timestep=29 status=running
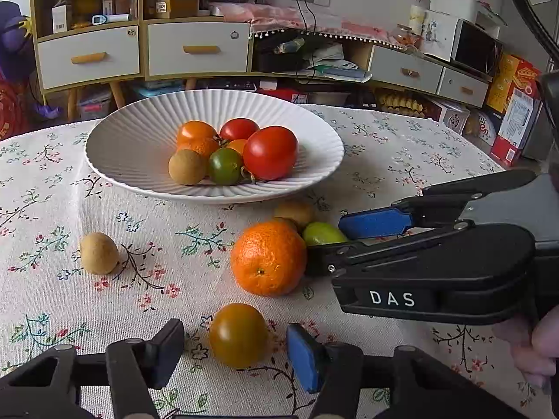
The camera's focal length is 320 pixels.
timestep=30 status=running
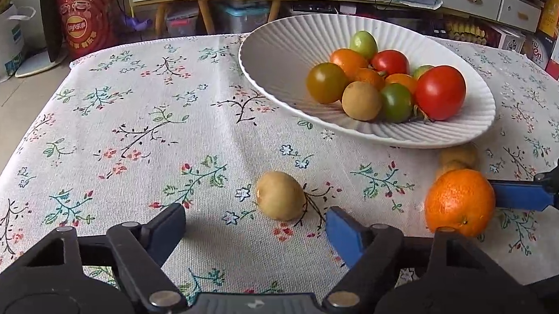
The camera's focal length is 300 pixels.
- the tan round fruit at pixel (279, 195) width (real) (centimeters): 2.6
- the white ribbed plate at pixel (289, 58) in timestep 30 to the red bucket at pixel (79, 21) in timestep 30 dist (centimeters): 112.5
